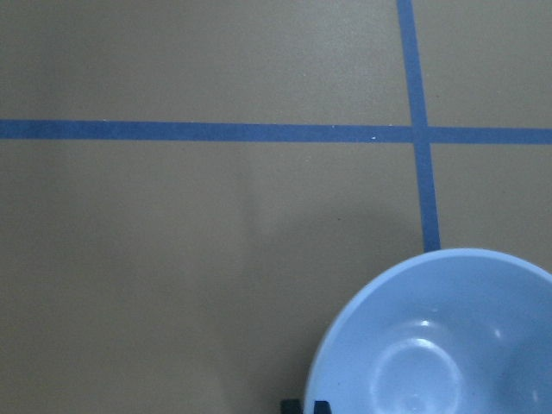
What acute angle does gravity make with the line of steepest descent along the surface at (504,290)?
39°
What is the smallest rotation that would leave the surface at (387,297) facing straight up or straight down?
41°
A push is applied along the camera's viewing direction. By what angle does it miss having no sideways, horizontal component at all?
13°
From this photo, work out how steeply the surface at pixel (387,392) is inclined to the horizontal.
5°
